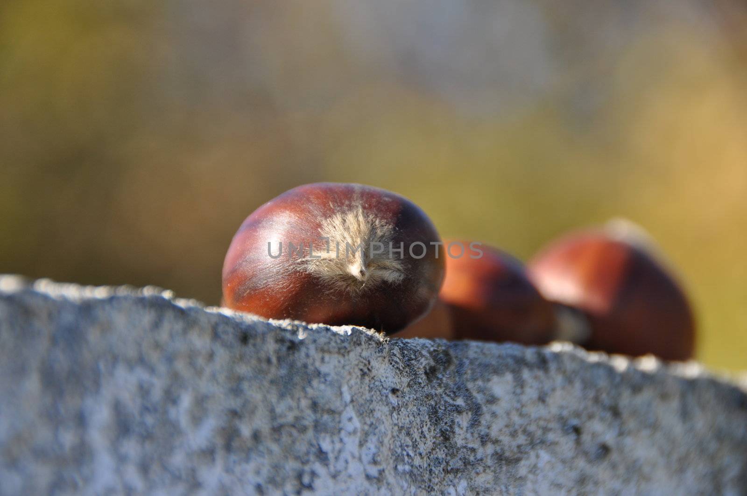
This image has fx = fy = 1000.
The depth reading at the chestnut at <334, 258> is 135 mm.
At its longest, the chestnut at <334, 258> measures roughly 30 mm.
